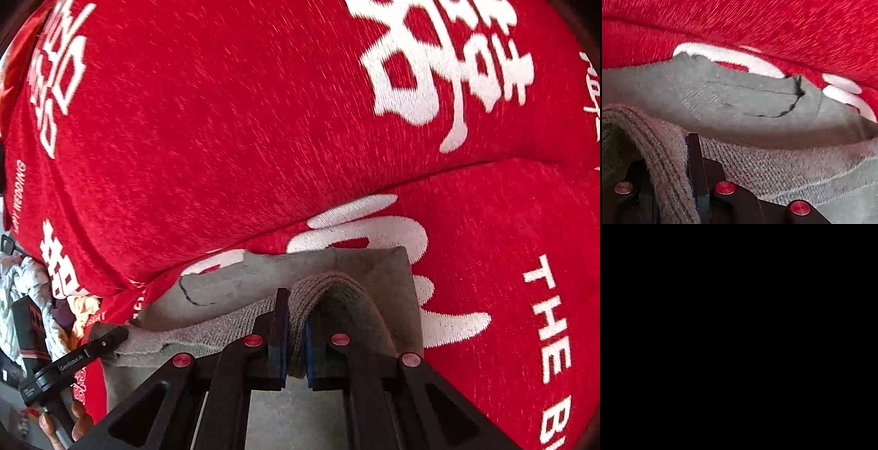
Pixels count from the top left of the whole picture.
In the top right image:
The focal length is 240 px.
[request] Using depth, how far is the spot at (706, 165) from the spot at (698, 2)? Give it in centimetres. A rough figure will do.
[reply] 13 cm
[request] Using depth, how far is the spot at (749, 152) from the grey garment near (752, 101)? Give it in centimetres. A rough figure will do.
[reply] 8 cm
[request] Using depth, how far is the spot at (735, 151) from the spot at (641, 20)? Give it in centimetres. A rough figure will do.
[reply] 14 cm
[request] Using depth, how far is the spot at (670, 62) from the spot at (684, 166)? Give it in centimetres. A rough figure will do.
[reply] 14 cm
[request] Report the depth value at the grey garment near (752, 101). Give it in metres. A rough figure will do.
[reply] 0.24 m
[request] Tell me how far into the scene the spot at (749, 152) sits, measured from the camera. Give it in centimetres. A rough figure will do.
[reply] 16 cm
